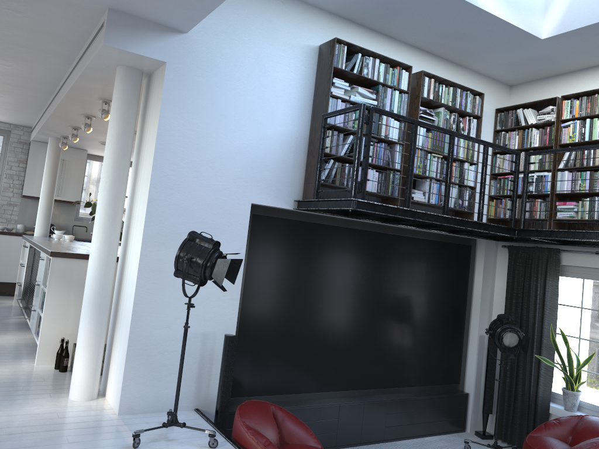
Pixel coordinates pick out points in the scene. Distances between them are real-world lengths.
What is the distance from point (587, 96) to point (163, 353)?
5.33 metres

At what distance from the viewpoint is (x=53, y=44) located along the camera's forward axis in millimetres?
5305

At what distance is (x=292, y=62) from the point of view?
5.17 metres

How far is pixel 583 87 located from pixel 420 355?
3.71m

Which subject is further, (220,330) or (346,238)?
(346,238)

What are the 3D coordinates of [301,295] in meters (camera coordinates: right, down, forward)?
(0.02, 0.95, 5.34)

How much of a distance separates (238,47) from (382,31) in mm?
1777

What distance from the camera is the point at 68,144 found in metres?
10.1

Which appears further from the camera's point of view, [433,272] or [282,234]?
[433,272]

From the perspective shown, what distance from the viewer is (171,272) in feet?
14.8

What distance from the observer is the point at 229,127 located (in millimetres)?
4807

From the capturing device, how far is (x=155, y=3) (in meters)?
4.06

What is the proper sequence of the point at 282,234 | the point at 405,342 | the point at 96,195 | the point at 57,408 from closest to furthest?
the point at 57,408 < the point at 282,234 < the point at 405,342 < the point at 96,195

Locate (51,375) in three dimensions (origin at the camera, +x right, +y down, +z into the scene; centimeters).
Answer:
(-246, 170, 514)

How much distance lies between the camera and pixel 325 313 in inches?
216

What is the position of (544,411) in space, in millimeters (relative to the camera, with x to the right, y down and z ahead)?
(2775, 2349, 5862)

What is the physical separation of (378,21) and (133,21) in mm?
2539

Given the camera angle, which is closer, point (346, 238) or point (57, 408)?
point (57, 408)

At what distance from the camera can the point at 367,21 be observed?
5.52 metres

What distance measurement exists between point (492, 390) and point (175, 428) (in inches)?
161

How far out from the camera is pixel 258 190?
496 cm

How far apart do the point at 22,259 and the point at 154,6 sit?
6603mm

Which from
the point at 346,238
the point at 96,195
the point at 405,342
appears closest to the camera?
the point at 346,238
